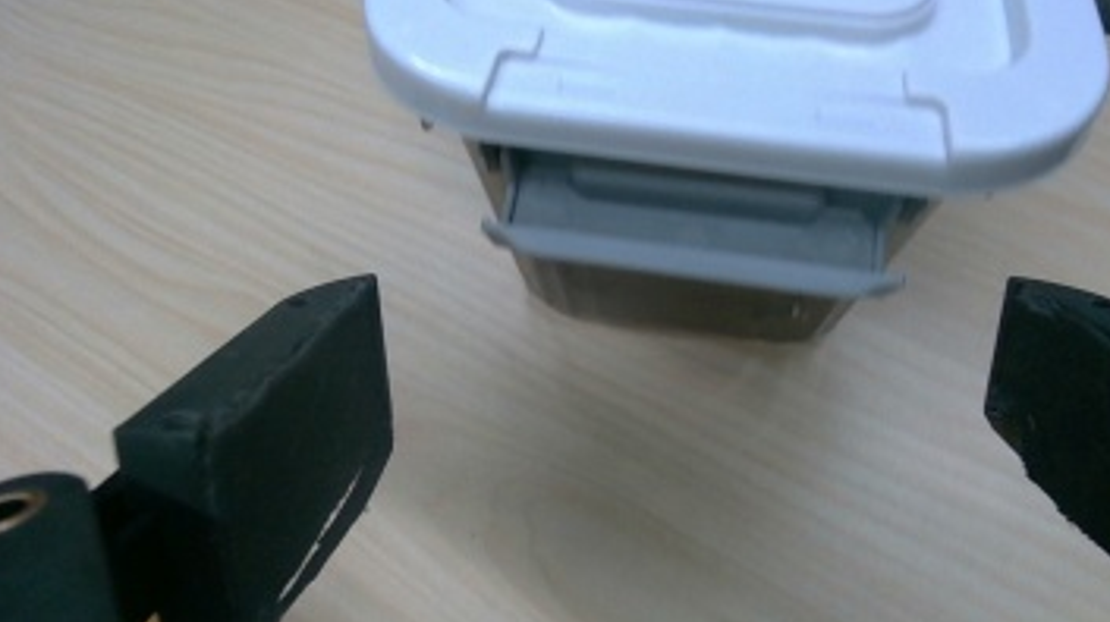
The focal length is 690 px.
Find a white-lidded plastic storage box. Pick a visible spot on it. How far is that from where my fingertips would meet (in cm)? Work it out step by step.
Where the fingertips would meet: pixel (681, 297), depth ≈ 11.2 cm
White-lidded plastic storage box: pixel (734, 42), depth ≈ 15.5 cm
Forward = object depth − fingertip depth = 15.5 − 11.2 = 4.3 cm
Right of the fingertips ≈ 1.5 cm
Down from the fingertips ≈ -5.5 cm
Total distance = √(forward² + right² + down²) = √(4.3² + 1.5² + (-5.5)²) = 7.1 cm
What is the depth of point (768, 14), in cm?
15.3
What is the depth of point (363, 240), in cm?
28.1
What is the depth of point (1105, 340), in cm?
7.4
